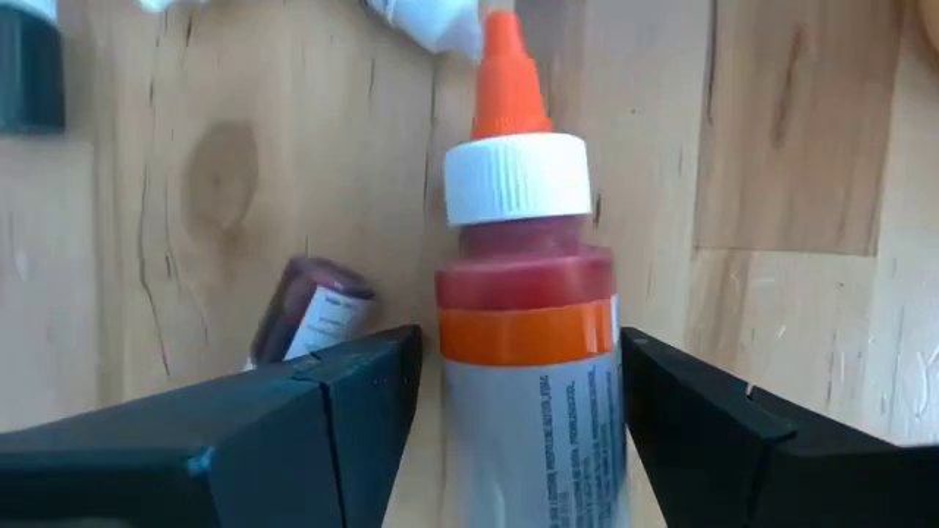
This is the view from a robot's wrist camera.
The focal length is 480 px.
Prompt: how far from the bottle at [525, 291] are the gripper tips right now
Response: Approximately 33 mm.

